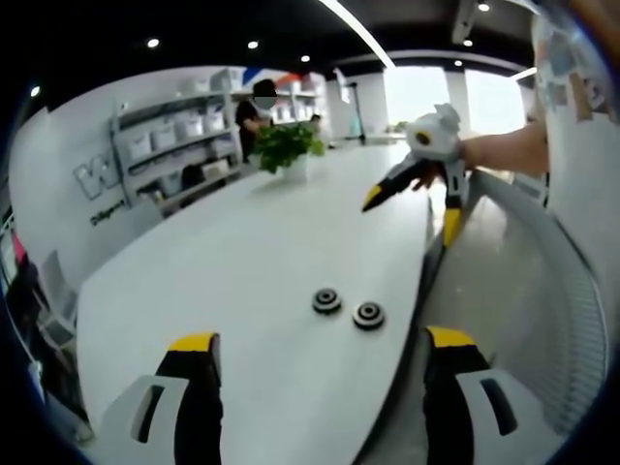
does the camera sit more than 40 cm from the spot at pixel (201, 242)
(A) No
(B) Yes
B
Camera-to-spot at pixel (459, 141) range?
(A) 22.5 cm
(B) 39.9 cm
A
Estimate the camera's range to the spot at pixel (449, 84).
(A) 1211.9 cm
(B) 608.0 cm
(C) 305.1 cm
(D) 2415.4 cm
C
